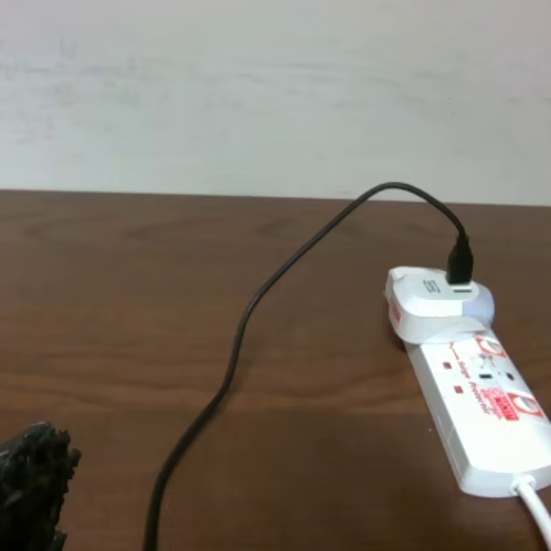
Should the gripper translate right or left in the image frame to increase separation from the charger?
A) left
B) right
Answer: A) left
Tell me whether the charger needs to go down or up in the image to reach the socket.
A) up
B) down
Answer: B) down
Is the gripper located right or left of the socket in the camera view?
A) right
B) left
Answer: B) left
